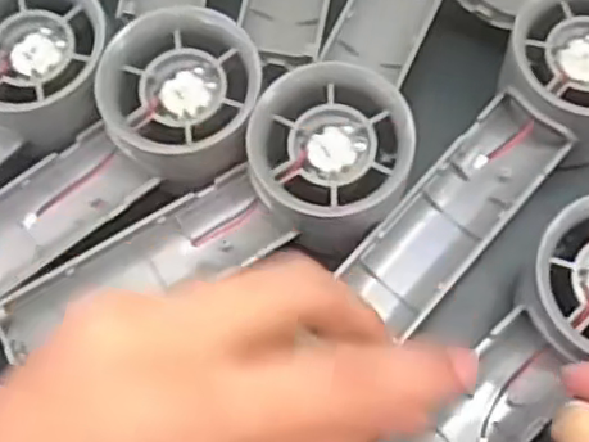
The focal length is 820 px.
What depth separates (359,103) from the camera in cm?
29.5

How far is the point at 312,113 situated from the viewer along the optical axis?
11.59 inches

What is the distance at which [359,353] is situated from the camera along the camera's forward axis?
0.652 ft

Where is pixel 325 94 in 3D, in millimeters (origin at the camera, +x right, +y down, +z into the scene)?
(12, -46, 295)

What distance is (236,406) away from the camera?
0.603 ft

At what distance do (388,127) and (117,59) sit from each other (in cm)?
10.0

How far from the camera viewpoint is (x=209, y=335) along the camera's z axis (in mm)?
188

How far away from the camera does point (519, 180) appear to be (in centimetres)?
30.7

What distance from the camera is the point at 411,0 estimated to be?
1.107 ft

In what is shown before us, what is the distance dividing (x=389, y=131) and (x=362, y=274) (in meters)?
0.053

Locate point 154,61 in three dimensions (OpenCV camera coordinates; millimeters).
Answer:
(-50, -59, 305)

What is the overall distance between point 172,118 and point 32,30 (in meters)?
0.066

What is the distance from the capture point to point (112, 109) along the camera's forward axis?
29.4 centimetres

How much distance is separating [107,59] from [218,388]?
15.6cm

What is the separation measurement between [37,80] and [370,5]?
0.132 metres

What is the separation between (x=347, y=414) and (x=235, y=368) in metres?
0.030

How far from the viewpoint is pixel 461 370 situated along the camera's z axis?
8.18 inches

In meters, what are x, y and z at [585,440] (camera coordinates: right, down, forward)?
(0.084, 0.062, 0.231)
